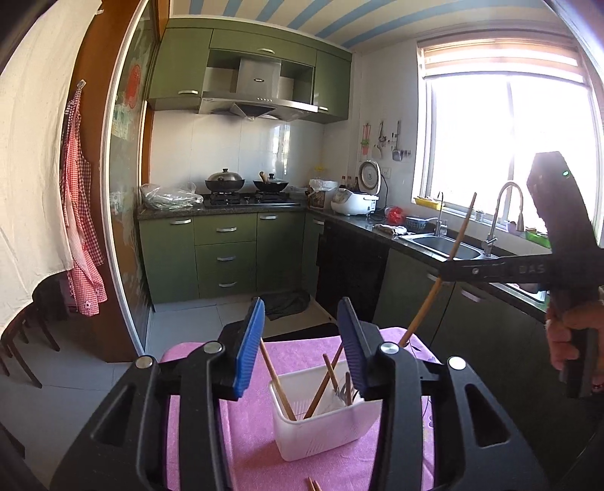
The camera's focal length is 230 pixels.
Euclidean the surface at (126, 227)–the white plastic basket at (321, 419):
1.414m.
estimated 3D distance, the pink tablecloth at (257, 415) to the surface at (231, 320):
1.431m.
nearest to cam (the pink tablecloth at (257, 415)|the surface at (122, 197)):
The pink tablecloth at (257, 415).
